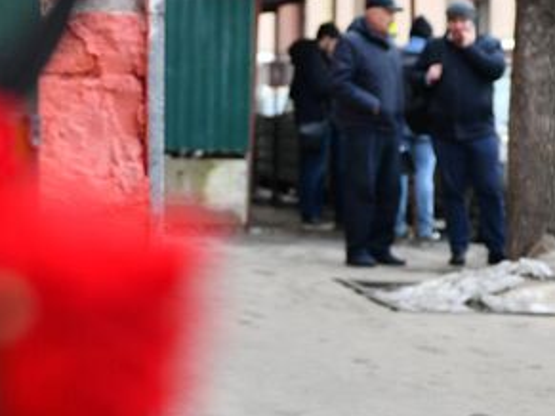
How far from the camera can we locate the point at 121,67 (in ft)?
12.2

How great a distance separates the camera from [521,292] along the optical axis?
11.1 m

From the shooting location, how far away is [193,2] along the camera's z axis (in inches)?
697

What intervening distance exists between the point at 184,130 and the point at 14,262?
16461mm

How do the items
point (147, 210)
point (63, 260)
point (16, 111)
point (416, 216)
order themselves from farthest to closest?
point (416, 216) → point (147, 210) → point (16, 111) → point (63, 260)

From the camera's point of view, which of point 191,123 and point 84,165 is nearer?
point 84,165

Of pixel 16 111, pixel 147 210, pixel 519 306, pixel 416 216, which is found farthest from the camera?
pixel 416 216

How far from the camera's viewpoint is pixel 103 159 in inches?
145

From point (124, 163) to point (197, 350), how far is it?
2.79 m

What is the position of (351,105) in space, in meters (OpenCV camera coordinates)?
(0.55, -0.75, 14.75)

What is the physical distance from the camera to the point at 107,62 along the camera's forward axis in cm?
370

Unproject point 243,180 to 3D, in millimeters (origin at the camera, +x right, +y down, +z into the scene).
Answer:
(-298, -241, 17464)

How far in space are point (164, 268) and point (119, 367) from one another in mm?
46

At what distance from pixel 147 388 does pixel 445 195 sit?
13.4 metres

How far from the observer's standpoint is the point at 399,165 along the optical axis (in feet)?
48.7

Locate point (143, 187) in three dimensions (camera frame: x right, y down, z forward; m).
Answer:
(-0.24, -0.04, 3.68)

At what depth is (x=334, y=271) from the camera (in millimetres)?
13461

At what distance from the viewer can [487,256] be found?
14.6m

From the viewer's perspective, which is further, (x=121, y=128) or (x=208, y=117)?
(x=208, y=117)

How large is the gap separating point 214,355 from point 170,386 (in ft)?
0.27

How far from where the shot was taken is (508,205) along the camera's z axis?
12.1 meters

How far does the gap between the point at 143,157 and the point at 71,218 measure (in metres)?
2.80
